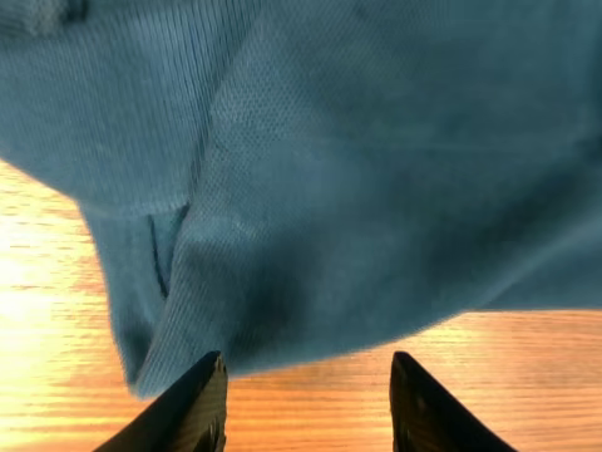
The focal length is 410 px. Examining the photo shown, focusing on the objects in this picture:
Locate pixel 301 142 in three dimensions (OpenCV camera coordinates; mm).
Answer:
(0, -22, 110)

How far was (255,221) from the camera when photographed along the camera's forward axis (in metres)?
0.12

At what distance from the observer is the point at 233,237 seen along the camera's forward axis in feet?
0.39

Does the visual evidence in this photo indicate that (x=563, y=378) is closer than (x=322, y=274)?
No

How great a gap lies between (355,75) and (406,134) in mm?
25

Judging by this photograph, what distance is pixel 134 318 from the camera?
0.13m

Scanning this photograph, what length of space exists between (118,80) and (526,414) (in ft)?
0.75

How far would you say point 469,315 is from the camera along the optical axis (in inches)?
6.40

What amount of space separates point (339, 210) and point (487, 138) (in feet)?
0.17

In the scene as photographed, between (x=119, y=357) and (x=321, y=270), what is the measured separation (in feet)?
0.23

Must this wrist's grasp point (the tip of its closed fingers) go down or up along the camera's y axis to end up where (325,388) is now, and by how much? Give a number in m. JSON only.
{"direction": "down", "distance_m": 0.032}

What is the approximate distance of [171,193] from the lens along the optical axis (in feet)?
0.35

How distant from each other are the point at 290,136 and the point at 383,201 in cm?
3.8

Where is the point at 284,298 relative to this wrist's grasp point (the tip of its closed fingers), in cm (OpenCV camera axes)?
(-0.7, -1.1, 3.7)

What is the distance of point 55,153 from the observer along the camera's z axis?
9.6 centimetres

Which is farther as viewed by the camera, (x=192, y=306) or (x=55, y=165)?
(x=192, y=306)

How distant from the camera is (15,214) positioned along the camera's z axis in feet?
0.36

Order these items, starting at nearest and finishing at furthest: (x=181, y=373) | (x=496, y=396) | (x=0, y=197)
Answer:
(x=0, y=197) → (x=181, y=373) → (x=496, y=396)

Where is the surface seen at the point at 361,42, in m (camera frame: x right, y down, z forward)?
(0.015, -0.046, 0.101)

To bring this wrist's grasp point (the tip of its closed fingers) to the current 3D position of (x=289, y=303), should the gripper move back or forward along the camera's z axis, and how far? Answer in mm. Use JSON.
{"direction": "forward", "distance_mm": 38}

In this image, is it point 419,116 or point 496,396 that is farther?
point 496,396

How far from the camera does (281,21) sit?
0.09 m

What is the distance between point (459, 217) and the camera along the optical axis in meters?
0.13

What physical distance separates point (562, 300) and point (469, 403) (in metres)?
0.07

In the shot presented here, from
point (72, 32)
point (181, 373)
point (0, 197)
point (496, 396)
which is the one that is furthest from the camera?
point (496, 396)

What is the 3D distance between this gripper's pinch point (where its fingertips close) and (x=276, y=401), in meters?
0.08

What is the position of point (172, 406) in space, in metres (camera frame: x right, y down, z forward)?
(-0.021, 0.030, 0.067)
